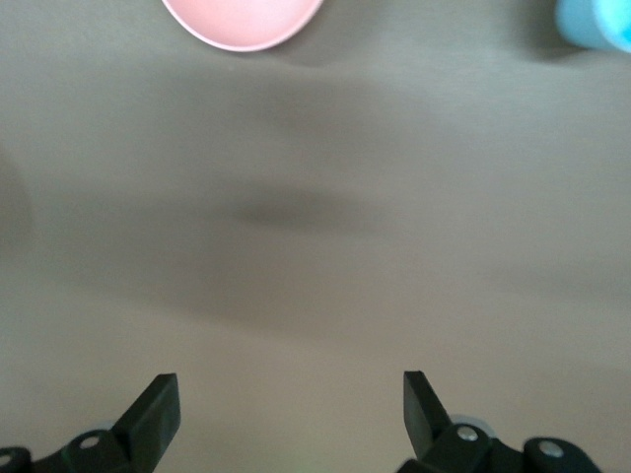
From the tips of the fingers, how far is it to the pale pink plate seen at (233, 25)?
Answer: Roughly 0.273 m.
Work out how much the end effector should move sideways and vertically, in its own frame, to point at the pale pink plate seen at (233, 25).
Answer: Left by 0.055 m, up by 0.212 m.
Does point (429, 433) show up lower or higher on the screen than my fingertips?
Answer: Lower.
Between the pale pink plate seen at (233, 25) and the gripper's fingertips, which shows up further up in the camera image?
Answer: The pale pink plate seen at (233, 25).
